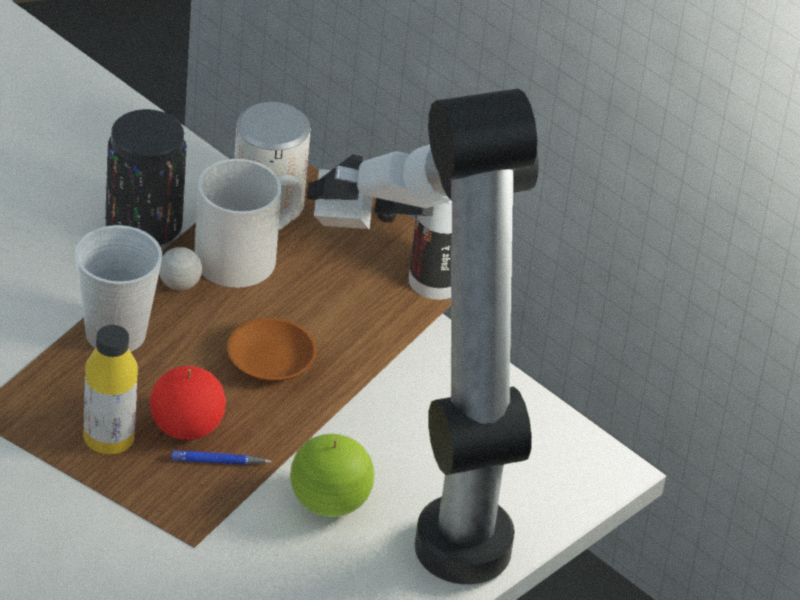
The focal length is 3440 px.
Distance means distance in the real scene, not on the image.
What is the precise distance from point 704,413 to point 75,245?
75.5 cm

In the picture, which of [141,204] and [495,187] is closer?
[495,187]

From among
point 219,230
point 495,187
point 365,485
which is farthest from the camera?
point 219,230

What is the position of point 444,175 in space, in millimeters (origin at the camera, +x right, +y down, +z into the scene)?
(38, -106, 2939)

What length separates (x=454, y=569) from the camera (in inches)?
123.61

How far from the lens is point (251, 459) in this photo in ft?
10.628

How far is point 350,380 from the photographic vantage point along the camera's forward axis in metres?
3.340

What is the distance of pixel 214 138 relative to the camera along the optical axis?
4.215 meters

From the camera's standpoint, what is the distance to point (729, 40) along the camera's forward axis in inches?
136.66

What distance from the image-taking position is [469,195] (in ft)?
9.657

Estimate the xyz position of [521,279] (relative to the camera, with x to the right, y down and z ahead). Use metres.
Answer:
(0.138, -0.023, 3.899)

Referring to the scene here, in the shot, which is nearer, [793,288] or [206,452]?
[206,452]

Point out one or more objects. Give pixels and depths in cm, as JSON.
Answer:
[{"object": "cup", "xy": [118, 280], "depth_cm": 335.5}, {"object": "jar", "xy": [146, 174], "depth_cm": 338.3}]

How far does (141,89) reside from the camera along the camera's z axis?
4598 mm

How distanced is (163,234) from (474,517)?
0.517 metres

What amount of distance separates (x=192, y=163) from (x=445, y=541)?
60.6 centimetres

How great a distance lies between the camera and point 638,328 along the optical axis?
378.7 cm

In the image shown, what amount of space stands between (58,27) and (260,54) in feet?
2.258
